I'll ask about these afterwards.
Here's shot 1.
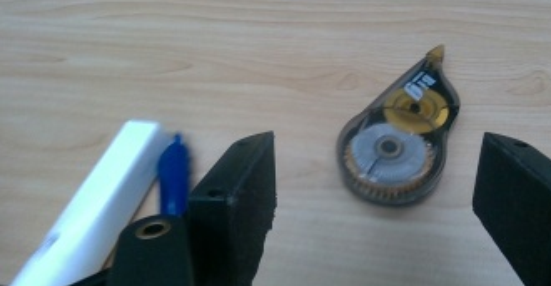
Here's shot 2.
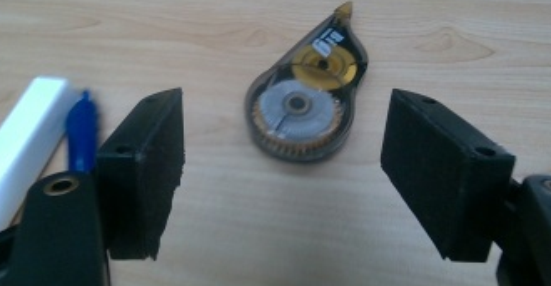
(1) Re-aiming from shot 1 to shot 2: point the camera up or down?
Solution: down
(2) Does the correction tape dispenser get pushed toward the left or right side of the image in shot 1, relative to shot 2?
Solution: right
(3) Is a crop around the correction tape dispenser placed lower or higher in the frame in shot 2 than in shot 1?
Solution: higher
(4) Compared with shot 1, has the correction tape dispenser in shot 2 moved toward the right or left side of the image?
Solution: left
